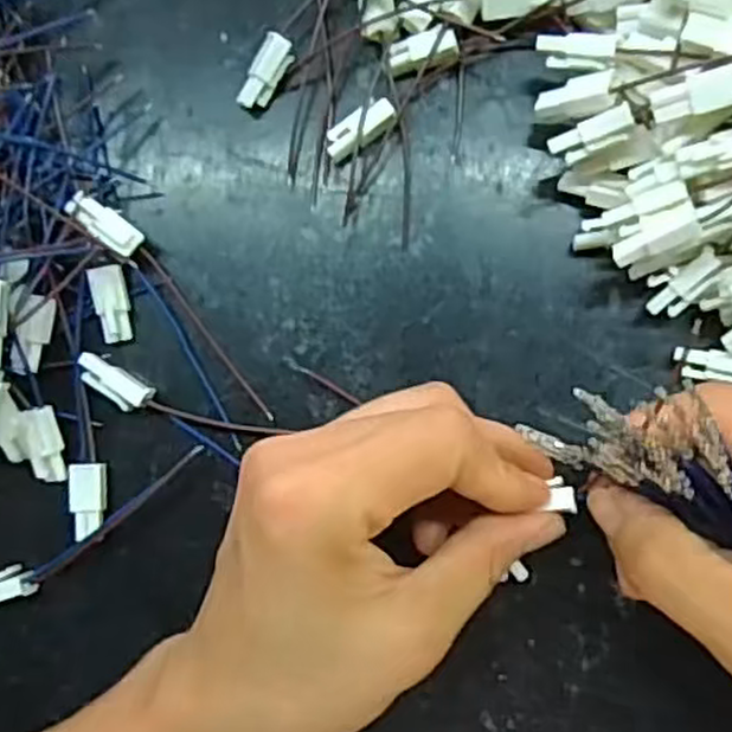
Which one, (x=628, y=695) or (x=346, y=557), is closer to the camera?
(x=346, y=557)

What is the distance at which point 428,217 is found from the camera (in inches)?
11.46

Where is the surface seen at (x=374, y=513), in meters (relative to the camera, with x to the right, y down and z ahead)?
(0.002, 0.035, 0.210)

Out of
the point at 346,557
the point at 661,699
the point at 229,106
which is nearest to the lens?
the point at 346,557

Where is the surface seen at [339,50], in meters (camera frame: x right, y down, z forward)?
(-0.009, -0.106, 0.297)

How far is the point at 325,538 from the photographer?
20.5 centimetres

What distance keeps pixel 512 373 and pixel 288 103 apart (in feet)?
0.384

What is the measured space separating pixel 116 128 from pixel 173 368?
3.34 inches

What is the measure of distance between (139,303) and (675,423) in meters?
0.177

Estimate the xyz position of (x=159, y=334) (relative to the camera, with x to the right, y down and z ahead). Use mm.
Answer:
(-69, -11, 299)

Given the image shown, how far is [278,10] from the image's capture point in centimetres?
29.9

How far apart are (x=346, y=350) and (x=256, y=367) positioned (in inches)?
1.19

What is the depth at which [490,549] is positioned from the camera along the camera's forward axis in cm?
23.7

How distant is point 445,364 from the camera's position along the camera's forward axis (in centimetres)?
28.7

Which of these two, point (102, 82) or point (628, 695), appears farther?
point (102, 82)

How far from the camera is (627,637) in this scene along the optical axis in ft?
0.903

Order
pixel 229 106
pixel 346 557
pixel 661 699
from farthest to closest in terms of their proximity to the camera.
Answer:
pixel 229 106
pixel 661 699
pixel 346 557

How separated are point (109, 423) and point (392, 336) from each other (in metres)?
0.098

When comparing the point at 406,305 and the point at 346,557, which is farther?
the point at 406,305

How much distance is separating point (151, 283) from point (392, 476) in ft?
0.415

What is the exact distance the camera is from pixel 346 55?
0.297 m

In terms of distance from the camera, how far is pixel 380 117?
0.929 ft

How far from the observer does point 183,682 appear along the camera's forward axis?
0.232 m
